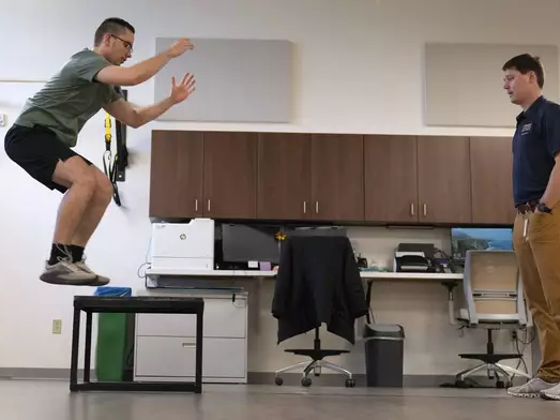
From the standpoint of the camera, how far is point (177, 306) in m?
3.49

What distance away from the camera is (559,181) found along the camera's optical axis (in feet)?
10.00

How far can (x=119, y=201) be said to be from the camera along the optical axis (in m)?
5.94

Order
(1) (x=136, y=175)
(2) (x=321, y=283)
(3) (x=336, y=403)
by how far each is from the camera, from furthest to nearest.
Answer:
(1) (x=136, y=175)
(2) (x=321, y=283)
(3) (x=336, y=403)

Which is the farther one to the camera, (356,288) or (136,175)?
(136,175)

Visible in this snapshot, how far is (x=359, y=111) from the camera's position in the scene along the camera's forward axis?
20.1 ft

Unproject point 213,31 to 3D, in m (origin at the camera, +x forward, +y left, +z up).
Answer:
(6.21, 0.66, 1.77)

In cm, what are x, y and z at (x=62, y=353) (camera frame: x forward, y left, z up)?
(577, 199, -131)

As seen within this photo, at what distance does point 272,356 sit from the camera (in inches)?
230

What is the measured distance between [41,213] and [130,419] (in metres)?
4.15

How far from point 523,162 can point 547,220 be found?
1.22ft

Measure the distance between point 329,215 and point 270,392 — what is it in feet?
8.37

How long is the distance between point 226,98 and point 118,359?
8.53 ft

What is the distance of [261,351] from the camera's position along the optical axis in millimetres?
5839

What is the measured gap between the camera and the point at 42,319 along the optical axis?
5819 mm

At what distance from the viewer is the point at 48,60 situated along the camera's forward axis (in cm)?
614

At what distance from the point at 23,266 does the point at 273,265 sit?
2.37 meters

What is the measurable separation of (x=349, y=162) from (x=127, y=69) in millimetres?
3208

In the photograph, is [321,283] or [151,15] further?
[151,15]

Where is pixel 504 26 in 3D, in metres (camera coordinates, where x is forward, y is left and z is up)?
(6.24, -2.27, 1.86)

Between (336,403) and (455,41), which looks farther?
(455,41)

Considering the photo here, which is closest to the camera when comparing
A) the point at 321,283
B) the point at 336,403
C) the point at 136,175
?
the point at 336,403

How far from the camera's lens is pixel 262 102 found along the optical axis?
6.05 meters
